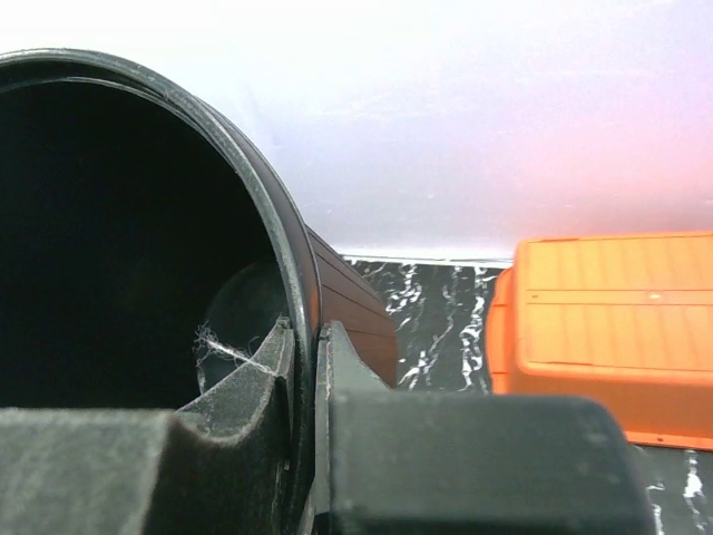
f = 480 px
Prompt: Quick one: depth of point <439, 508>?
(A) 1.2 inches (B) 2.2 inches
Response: A

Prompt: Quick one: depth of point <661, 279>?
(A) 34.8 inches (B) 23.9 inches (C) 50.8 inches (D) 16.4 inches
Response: B

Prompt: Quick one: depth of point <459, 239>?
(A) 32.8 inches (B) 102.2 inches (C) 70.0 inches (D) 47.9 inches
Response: A

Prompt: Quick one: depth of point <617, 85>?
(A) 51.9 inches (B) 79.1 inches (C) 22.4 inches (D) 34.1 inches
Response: C

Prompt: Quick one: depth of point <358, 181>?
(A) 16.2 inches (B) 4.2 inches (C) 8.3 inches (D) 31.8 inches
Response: D

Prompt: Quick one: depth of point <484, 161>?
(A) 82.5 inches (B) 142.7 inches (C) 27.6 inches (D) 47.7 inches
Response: C

